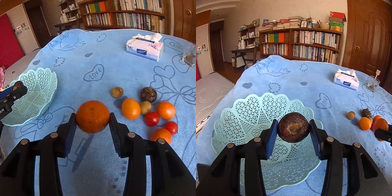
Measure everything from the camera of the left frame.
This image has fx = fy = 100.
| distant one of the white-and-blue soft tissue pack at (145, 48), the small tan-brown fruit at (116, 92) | white-and-blue soft tissue pack |
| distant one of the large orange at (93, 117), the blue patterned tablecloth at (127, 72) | blue patterned tablecloth |
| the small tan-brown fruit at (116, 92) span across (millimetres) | 29 |
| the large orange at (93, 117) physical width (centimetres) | 3.7 |
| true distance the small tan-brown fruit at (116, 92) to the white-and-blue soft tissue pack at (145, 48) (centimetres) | 19.9 |
